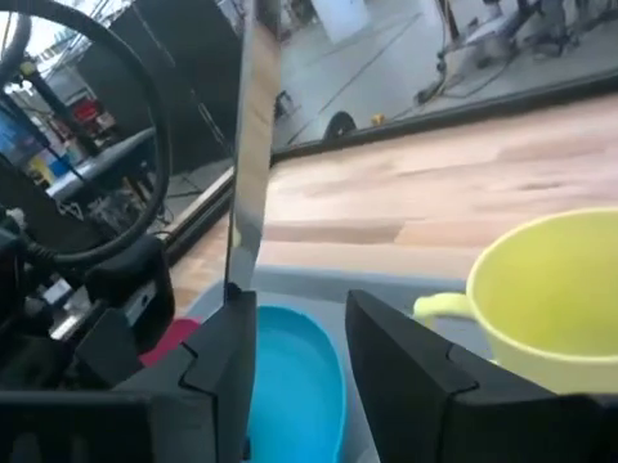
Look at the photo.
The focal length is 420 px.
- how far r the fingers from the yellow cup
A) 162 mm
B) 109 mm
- A
